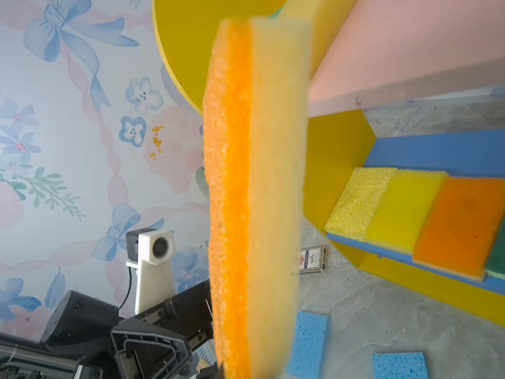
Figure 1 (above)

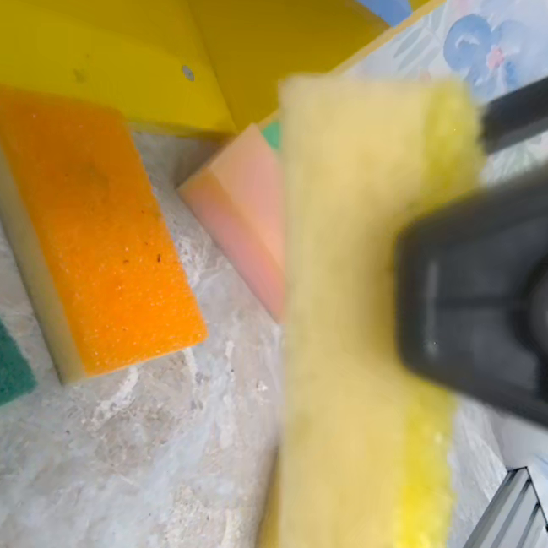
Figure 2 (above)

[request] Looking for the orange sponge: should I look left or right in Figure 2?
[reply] left
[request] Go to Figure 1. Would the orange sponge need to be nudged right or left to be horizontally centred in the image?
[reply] left
